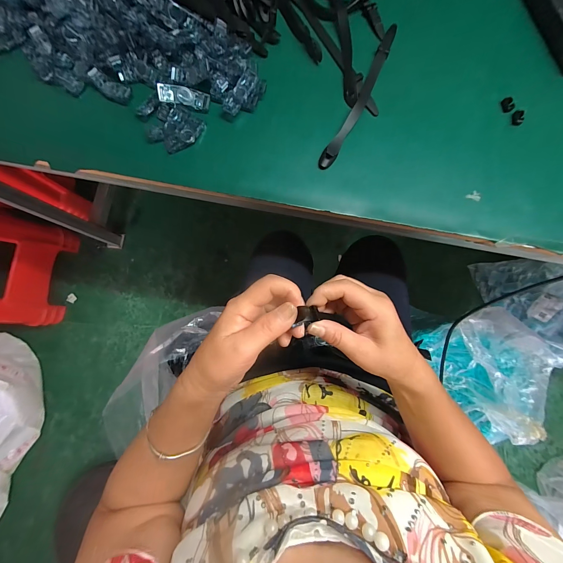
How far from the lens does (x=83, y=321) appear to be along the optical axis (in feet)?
3.379

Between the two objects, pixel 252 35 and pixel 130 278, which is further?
pixel 130 278

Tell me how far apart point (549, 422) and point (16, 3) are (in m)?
1.758

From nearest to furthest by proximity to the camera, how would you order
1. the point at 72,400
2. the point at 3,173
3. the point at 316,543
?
1. the point at 316,543
2. the point at 3,173
3. the point at 72,400

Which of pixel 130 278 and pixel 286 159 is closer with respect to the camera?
pixel 286 159

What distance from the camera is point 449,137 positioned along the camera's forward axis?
13.32 inches

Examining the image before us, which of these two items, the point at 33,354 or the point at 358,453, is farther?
the point at 33,354

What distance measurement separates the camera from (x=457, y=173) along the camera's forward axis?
33.2 centimetres

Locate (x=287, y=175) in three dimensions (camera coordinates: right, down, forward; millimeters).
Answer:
(8, -133, 327)

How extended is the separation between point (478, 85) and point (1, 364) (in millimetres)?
1379

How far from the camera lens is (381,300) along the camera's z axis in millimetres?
229

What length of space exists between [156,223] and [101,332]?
0.480 m

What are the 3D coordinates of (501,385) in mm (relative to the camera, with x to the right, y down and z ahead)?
(476, 226, 566)

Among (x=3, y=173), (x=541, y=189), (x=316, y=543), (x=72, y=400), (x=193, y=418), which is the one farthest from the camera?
(x=72, y=400)

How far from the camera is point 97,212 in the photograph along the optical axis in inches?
36.23

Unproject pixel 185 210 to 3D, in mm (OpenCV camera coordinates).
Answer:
(-382, -282, 1035)

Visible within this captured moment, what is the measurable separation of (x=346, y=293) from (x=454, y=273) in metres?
1.105

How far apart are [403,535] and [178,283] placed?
1026 millimetres

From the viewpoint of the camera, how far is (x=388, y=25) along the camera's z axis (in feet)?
1.163

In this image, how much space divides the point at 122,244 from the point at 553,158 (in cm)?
122.1

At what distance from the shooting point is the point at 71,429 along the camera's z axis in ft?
3.218

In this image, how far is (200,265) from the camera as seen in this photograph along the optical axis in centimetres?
106.5

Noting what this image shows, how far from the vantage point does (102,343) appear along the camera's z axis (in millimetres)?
1023
